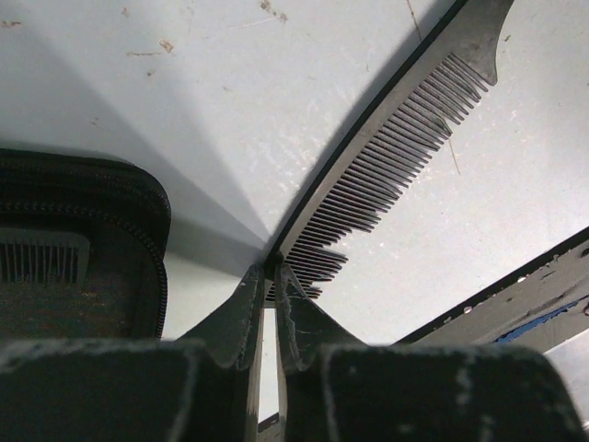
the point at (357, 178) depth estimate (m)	0.135
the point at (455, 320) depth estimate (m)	0.227
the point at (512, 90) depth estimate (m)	0.134
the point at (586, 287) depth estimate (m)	0.249
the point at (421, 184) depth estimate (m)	0.149
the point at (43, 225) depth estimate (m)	0.097
